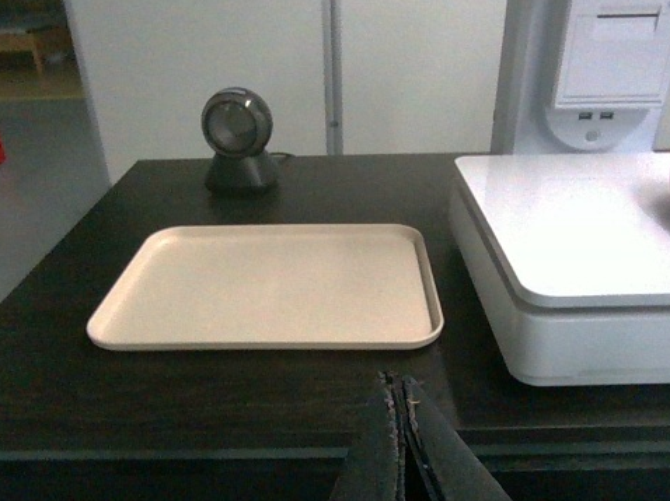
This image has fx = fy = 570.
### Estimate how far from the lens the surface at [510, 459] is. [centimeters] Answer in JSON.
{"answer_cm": 38.0}

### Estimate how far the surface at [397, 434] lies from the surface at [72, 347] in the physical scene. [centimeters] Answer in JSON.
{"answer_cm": 46.3}

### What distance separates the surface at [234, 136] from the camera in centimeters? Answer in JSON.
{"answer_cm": 75.4}

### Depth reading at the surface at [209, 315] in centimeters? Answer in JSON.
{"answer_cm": 51.0}

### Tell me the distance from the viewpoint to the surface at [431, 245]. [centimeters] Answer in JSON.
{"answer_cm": 61.1}

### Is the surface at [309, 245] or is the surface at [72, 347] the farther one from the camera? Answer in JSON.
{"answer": "surface at [309, 245]"}

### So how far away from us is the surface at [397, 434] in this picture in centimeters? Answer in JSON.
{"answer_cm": 8.1}

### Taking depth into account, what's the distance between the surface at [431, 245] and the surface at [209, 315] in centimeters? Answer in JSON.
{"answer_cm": 24.8}

